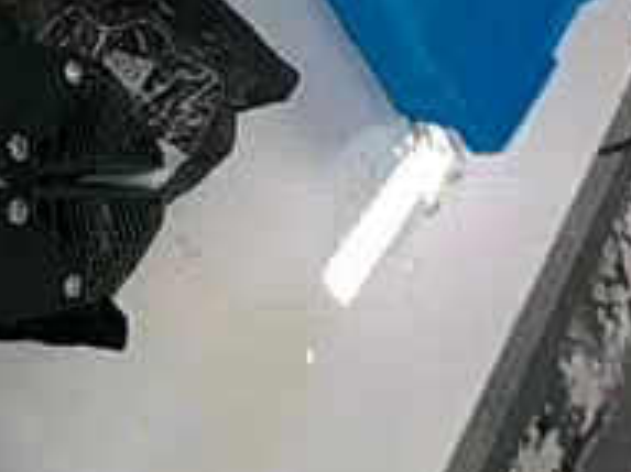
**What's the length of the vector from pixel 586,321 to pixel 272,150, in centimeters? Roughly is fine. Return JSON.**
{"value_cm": 203}

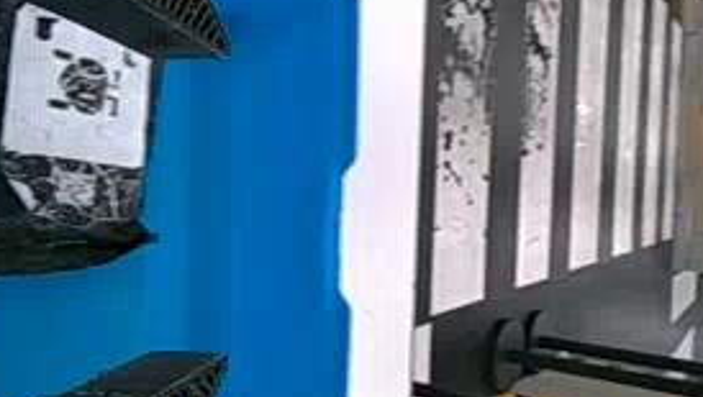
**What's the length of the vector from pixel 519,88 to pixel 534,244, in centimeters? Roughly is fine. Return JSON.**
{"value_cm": 78}

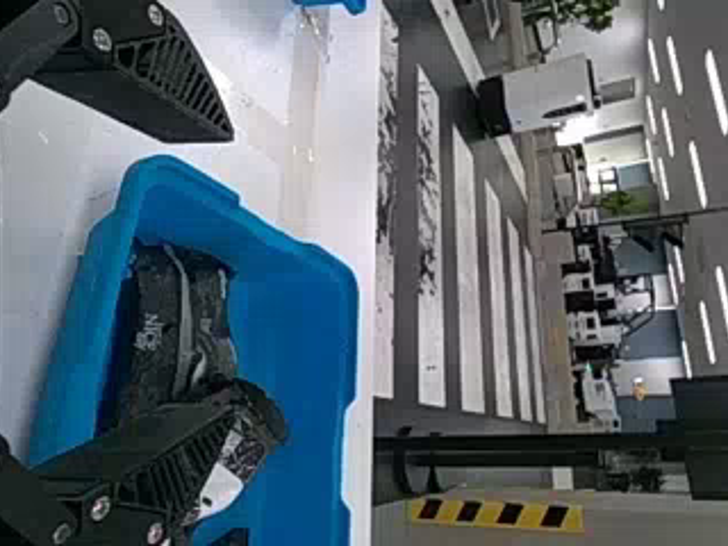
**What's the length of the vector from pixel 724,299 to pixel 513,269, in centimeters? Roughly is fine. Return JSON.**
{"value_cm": 448}

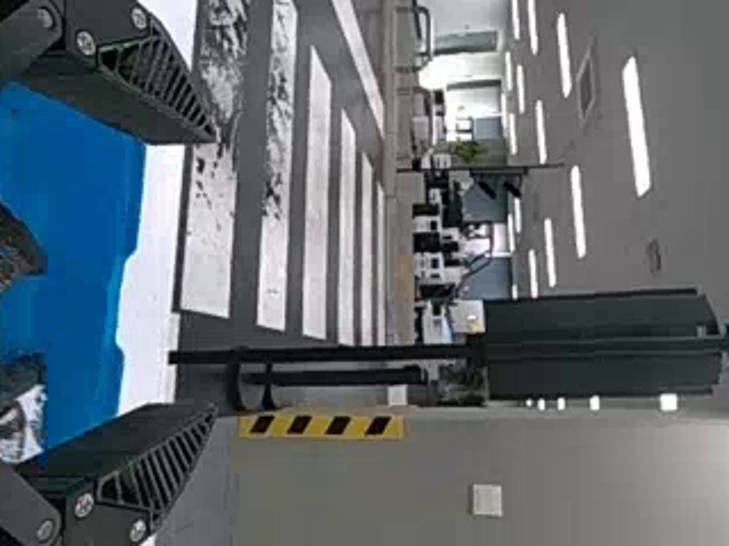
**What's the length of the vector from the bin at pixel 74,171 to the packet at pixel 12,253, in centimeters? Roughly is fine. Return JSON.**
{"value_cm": 13}

